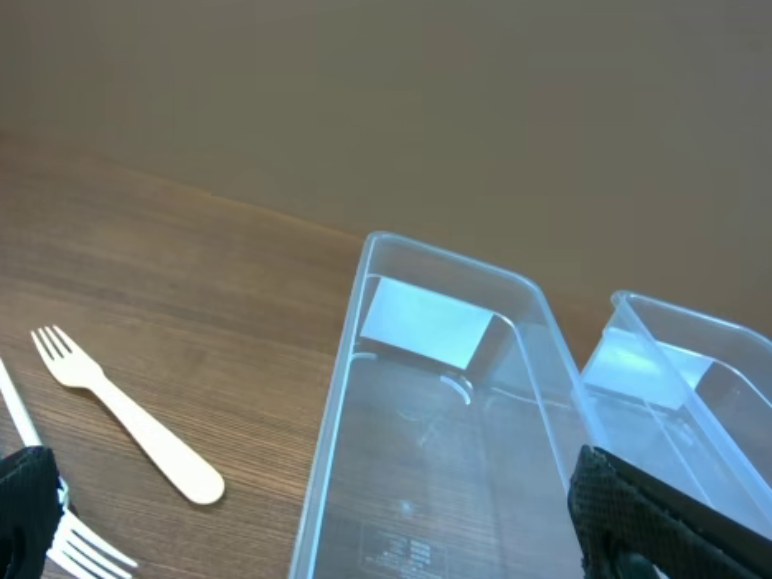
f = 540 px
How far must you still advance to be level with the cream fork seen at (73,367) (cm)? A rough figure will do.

20

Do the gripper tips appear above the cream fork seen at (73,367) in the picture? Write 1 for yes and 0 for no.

0

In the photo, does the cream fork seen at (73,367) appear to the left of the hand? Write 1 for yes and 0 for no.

1

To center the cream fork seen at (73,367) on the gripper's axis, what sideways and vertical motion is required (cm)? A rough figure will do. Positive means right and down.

(-15, 12)

